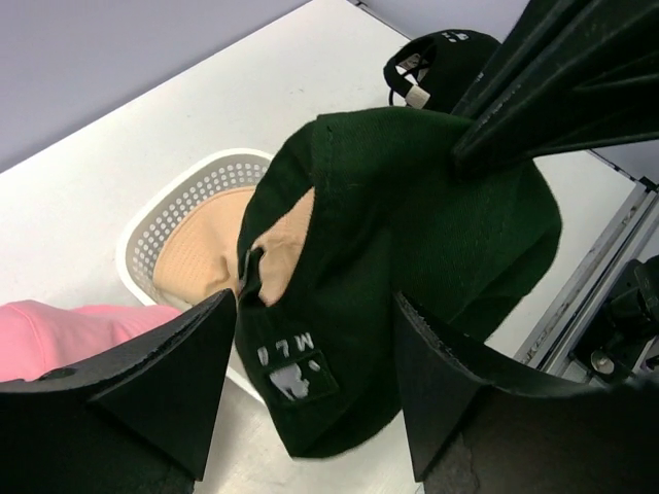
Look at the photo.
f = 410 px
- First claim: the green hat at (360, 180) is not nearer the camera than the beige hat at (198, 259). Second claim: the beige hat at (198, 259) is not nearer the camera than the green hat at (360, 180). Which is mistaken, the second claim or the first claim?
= the first claim
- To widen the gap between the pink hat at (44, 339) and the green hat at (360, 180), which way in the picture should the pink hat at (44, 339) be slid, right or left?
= left
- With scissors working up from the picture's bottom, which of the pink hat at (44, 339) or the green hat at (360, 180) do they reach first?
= the pink hat
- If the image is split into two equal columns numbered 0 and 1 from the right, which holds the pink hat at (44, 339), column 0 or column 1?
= column 1
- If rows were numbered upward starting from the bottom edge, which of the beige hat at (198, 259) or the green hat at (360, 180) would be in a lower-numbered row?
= the beige hat
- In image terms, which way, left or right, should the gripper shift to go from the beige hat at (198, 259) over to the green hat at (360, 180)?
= right
